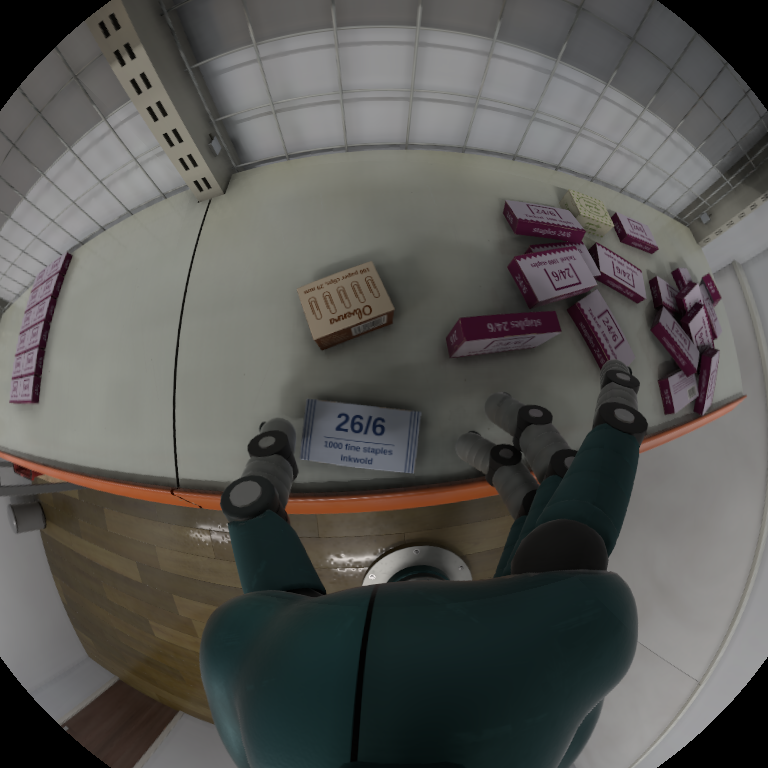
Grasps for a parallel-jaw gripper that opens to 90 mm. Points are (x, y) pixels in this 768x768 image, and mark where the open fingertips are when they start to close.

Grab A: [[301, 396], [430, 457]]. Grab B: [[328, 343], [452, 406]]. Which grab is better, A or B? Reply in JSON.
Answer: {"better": "A", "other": "misses"}

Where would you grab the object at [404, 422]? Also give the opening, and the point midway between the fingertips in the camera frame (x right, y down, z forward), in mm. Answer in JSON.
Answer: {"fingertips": [[355, 483], [367, 387]], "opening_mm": 57, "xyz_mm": [-13, 30, 163]}

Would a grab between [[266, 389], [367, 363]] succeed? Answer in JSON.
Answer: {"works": false, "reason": "misses"}

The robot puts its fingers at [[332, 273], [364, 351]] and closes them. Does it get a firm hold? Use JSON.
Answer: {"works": true}

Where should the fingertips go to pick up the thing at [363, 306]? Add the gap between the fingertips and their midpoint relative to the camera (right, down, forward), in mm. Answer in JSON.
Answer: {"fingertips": [[300, 331], [397, 299]], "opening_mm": 65, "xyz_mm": [-22, -43, 173]}

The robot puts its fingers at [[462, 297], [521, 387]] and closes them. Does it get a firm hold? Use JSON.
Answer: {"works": true}

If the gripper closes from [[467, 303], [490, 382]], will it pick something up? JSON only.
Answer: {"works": true}

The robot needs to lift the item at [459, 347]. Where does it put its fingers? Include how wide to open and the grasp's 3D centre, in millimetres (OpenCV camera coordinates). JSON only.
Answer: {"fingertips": [[490, 312], [503, 367]], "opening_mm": 37, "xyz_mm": [72, -28, 169]}

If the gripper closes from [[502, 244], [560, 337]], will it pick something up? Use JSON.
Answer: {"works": true}

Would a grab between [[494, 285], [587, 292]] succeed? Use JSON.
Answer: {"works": true}

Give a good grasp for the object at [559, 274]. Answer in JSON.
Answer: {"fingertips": [[520, 243], [577, 327]]}

